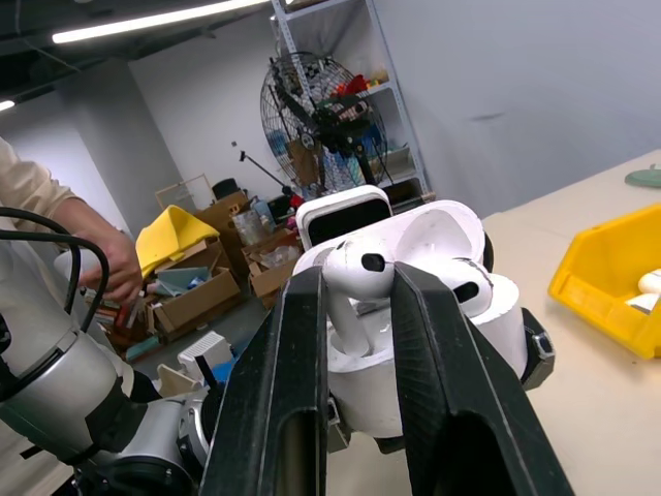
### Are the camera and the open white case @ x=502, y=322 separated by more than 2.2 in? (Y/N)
Y.

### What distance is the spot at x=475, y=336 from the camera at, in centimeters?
6.8 cm.

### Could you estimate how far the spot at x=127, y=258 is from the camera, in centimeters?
69.8 cm.

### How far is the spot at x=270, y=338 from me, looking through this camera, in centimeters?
6.8 cm.

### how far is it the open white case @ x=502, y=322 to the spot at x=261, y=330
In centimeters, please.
7.1 cm.

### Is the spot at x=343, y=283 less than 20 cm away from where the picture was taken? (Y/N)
Y.

